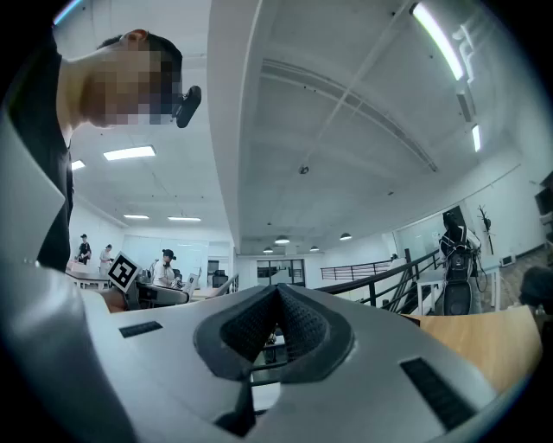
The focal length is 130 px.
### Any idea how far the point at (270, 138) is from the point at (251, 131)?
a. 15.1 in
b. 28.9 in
a.

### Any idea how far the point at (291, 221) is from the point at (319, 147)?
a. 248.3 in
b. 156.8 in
b.

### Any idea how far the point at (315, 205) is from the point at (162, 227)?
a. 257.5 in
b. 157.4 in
a.

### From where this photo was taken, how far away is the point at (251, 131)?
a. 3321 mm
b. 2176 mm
b.

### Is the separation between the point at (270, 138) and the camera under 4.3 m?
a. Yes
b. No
a.

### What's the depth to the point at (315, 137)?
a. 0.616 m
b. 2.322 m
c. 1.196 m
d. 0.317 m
b.

